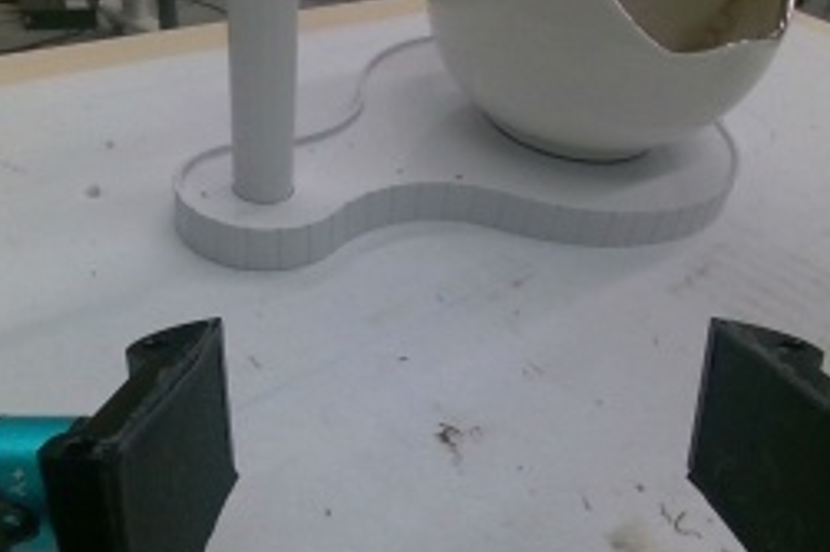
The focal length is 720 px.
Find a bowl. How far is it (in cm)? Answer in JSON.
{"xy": [603, 54], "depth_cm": 23.3}
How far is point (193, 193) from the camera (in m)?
0.24
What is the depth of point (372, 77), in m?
0.32
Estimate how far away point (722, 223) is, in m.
0.29
